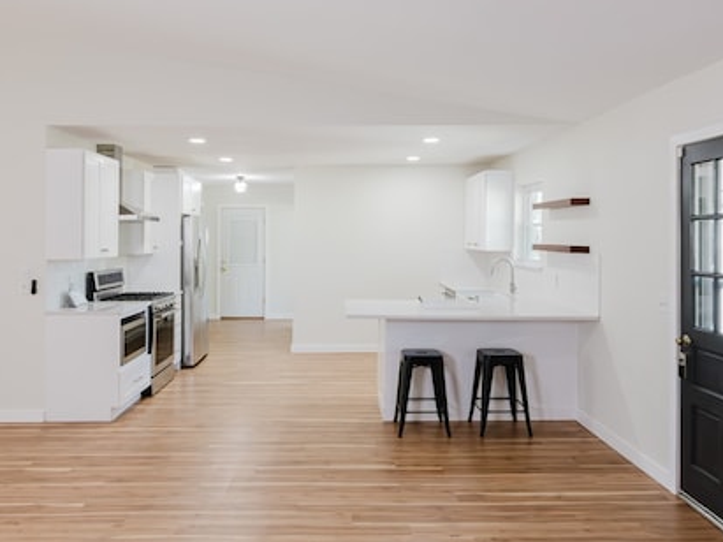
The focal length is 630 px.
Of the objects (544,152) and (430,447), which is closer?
(430,447)

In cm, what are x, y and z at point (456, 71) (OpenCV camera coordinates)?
(60, -126, 404)

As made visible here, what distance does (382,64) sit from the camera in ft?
13.6

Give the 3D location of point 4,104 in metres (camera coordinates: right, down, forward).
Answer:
(-2.80, -1.30, 4.84)

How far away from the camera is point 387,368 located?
5152 mm

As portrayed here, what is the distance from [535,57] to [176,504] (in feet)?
10.4

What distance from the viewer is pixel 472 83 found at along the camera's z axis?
14.0 feet

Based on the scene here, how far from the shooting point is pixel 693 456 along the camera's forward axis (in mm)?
3510

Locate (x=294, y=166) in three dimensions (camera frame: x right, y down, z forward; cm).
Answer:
(-86, -133, 800)

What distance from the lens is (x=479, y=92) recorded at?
449cm

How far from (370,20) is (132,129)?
2.69 metres

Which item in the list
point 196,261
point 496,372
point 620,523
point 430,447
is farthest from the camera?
point 196,261

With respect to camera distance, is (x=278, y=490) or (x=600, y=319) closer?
(x=278, y=490)

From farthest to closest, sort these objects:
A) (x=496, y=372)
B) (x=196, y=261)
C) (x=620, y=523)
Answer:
(x=196, y=261) → (x=496, y=372) → (x=620, y=523)

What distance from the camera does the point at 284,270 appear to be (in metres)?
11.6

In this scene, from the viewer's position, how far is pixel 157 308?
19.4ft

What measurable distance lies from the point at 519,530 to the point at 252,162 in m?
5.48

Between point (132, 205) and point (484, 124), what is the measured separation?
3.43m

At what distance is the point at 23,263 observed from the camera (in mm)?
4883

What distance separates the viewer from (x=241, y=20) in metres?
3.70

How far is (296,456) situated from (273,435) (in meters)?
0.49

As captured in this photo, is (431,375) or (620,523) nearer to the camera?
(620,523)

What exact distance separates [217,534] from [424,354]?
2.26 metres
